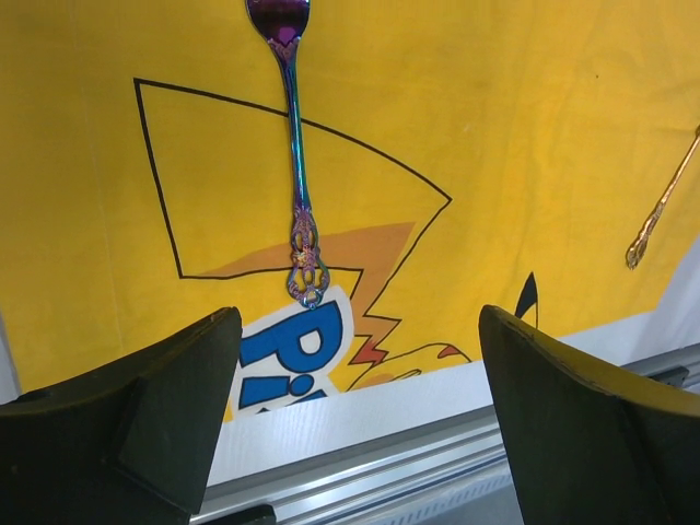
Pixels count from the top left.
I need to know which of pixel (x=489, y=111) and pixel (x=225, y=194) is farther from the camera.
pixel (x=489, y=111)
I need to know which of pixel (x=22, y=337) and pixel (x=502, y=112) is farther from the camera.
pixel (x=502, y=112)
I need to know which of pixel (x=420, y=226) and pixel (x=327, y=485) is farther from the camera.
pixel (x=327, y=485)
